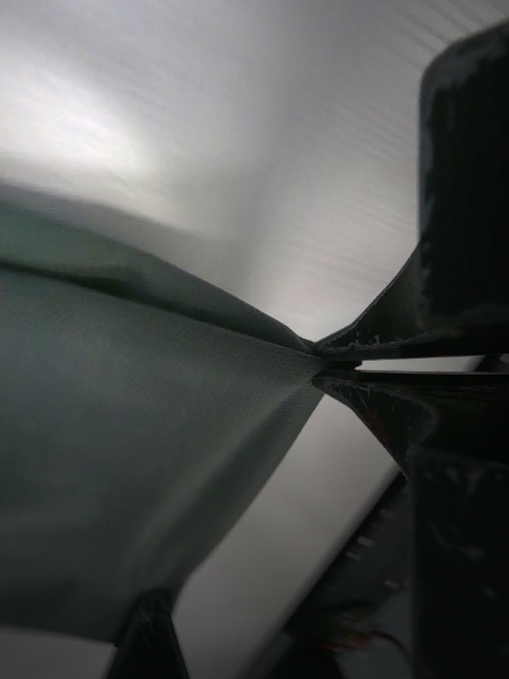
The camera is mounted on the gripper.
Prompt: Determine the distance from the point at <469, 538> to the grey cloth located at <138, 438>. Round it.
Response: 15 cm

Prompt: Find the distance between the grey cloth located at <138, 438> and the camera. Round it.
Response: That's 17 cm.

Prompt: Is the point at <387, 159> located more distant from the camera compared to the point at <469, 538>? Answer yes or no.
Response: yes

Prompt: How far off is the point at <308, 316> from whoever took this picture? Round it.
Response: Looks like 20 cm.

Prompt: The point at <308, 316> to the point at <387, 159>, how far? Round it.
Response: The distance is about 7 cm.

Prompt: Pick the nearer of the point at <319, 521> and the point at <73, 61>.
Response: The point at <73, 61>, it seems.

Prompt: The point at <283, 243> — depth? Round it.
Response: Approximately 17 cm.

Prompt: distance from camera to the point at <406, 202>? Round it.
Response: The camera is 18 cm from the point at <406, 202>.

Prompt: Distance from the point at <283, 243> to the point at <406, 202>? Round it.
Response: About 5 cm apart.

